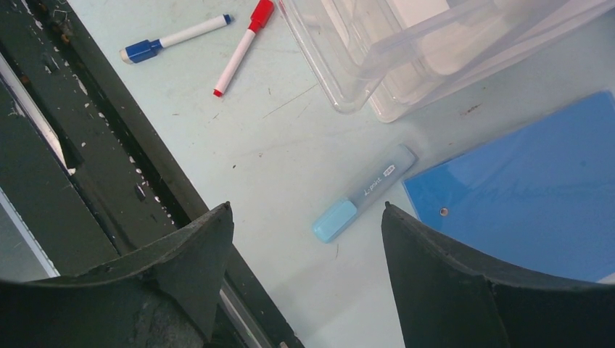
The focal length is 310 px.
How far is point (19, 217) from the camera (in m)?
0.301
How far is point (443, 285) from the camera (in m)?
0.081
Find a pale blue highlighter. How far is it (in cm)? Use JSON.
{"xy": [398, 159], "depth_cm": 29.4}
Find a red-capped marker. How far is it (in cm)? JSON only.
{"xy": [225, 79], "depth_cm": 29.9}
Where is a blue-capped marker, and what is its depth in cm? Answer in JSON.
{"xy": [143, 50], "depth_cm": 29.8}
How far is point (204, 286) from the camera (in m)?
0.107
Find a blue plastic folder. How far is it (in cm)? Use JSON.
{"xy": [518, 199], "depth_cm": 28.9}
